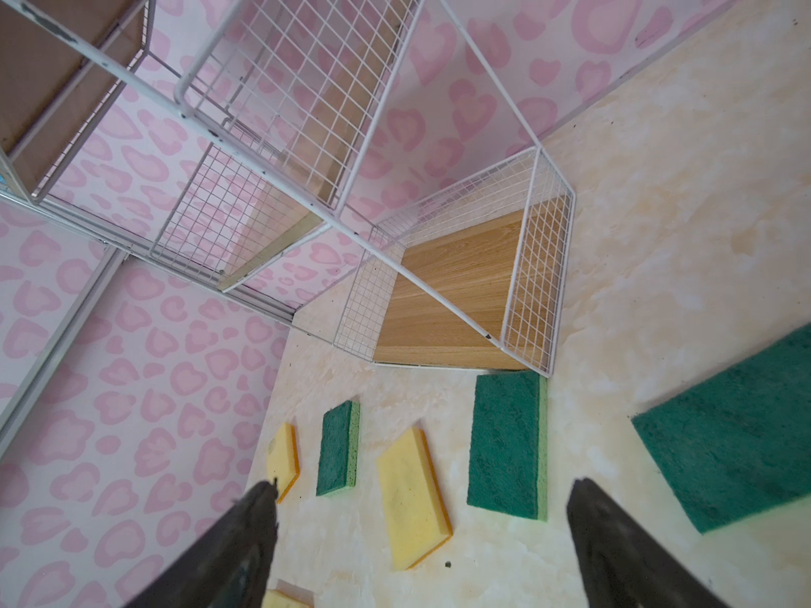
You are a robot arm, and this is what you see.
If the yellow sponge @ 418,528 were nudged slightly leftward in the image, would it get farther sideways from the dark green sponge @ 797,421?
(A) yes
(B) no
(A)

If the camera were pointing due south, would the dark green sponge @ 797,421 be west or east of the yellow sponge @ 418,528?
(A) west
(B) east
(A)

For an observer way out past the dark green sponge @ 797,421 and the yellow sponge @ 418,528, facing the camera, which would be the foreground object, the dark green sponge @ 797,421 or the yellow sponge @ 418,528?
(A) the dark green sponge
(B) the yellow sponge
(B)

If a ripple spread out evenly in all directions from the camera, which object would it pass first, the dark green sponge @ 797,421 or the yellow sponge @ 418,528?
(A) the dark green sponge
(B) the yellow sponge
(A)

